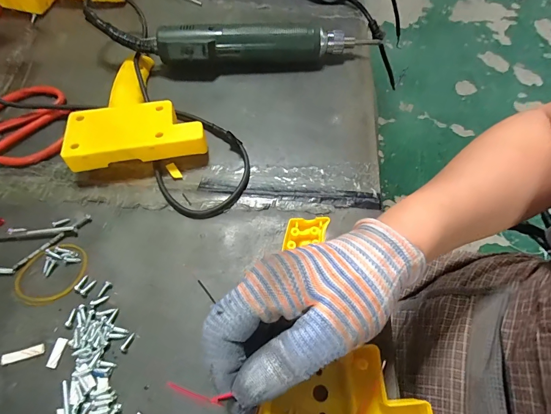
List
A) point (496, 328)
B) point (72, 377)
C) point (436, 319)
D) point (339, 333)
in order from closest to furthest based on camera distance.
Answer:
point (339, 333)
point (72, 377)
point (496, 328)
point (436, 319)

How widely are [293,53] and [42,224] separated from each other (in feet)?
1.009

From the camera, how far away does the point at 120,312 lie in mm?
269

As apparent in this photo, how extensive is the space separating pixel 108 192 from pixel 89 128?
6.3cm

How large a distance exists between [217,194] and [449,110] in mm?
1395

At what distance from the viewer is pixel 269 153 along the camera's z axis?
13.47 inches

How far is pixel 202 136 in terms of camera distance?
311 millimetres

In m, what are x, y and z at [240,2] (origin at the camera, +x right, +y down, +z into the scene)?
(-0.047, -0.274, 0.452)

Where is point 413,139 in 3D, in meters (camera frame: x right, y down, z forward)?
(0.544, -0.264, 1.326)

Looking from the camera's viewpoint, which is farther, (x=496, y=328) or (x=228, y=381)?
(x=496, y=328)

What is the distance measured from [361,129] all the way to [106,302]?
0.958 feet

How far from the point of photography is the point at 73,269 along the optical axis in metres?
0.285

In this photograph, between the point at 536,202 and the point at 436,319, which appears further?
the point at 436,319

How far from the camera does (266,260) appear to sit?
18.2 centimetres

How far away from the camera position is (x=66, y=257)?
29.0 centimetres

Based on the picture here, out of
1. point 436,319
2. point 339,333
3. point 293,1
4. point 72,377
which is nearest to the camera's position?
point 339,333

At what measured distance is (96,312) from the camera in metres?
0.267

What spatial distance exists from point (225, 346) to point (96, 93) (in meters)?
0.339

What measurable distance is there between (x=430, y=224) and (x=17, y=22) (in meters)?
0.553

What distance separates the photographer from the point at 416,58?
5.044ft

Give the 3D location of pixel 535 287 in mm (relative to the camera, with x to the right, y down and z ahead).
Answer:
(207, 64, 267)

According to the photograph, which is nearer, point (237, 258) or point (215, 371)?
point (215, 371)

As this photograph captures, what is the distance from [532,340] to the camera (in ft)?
0.782
